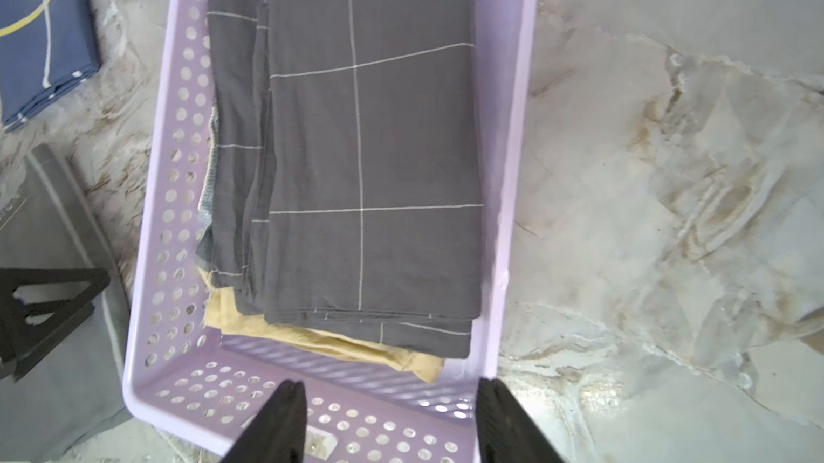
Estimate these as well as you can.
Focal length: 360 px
Along the gripper's pointing direction, would the shallow lavender perforated plastic basket at 391,432 lie beyond a 0.2 m advance?
(1) Yes
(2) No
2
Shift the hand to face the shallow lavender perforated plastic basket at 391,432: how much over and up or down?
(1) left: 0.003 m, down: 0.162 m
(2) left: 0.003 m, up: 0.162 m
1
